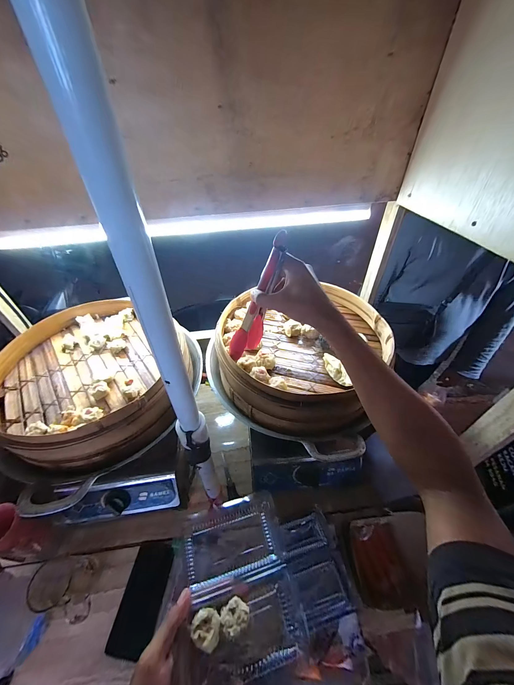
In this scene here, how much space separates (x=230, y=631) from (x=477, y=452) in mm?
472

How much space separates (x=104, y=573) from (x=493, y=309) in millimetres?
1443

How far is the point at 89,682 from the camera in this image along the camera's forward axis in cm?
44.5

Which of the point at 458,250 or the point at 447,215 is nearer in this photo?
the point at 447,215

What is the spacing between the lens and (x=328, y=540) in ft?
1.820

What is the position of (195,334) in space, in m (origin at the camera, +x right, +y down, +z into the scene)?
(-0.178, -0.022, 0.711)

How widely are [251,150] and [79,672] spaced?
1.045 m

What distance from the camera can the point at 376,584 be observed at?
0.464 m

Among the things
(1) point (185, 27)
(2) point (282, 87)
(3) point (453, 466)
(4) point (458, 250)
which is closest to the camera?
(3) point (453, 466)

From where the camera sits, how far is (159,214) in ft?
1.728

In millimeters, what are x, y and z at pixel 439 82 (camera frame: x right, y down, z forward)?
(324, -464, 437)

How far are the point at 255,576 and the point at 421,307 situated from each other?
980 millimetres

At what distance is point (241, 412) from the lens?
52.7 cm

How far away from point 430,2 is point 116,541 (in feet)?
3.885

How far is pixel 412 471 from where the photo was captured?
0.304m

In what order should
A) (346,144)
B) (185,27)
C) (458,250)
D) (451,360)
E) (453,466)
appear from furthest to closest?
(451,360), (458,250), (346,144), (185,27), (453,466)

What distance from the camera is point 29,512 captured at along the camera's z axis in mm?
365

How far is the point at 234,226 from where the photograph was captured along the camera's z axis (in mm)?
592

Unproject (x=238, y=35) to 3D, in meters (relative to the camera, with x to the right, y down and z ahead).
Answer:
(-0.029, -0.484, 0.387)

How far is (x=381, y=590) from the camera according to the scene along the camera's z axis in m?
0.458

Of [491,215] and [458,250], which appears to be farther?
[458,250]

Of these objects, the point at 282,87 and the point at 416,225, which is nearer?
the point at 282,87

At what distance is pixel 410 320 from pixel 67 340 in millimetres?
1148
